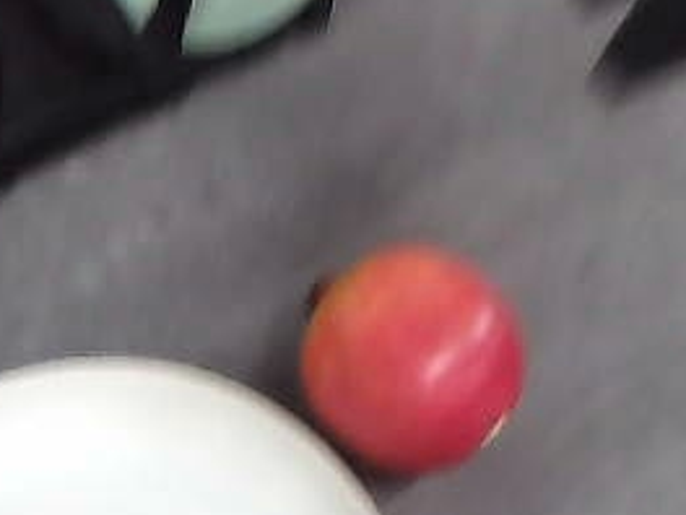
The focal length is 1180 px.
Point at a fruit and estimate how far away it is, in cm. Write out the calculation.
Pixel: (414, 352)
Edge pixels: (350, 268), (474, 454)
Apparent size = √((474 - 350)² + (454 - 268)²) = 224 px
True size ≈ 8.1 cm
Depth = focal length × true size / apparent size = 1180 × 8.1 / 224 = 42.7 cm
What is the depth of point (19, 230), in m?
0.48
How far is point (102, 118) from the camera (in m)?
0.51
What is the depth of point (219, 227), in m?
0.50
